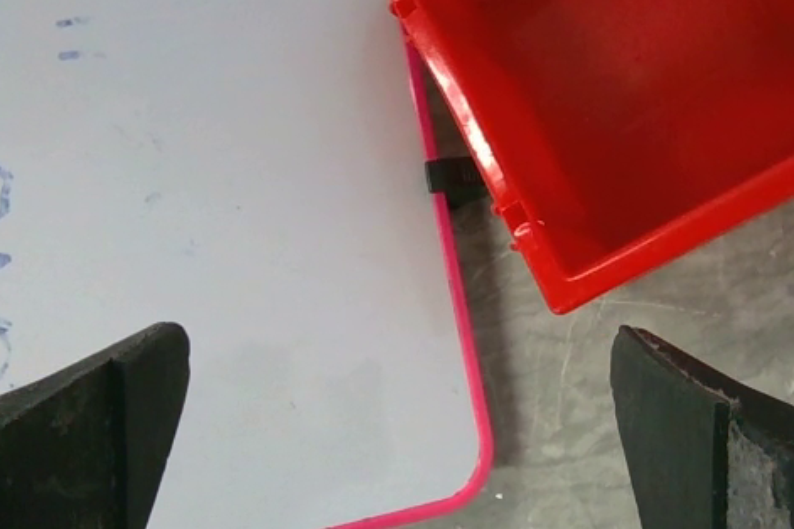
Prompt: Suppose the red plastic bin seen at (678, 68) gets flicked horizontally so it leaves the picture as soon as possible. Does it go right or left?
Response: right

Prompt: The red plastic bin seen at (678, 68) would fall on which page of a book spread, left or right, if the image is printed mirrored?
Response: left

